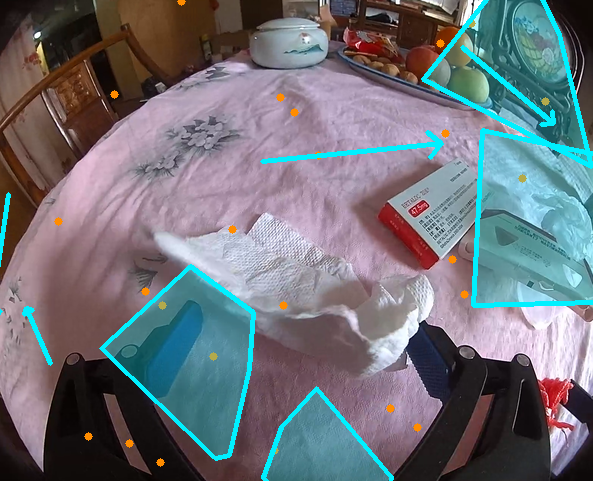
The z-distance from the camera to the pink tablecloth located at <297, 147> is 17.3 cm.
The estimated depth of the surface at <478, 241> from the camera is 11.1 cm.
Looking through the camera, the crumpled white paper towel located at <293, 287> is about 11.2 cm away.
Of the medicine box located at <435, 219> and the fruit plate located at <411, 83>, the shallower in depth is the medicine box.
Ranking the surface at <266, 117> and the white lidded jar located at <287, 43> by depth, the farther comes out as the white lidded jar located at <287, 43>.
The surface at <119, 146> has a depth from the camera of 18.1 cm.
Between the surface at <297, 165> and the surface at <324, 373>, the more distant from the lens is the surface at <297, 165>.
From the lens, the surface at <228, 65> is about 30.1 cm away.
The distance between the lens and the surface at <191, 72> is 136.1 cm.
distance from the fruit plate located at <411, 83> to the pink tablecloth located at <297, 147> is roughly 22.5 cm
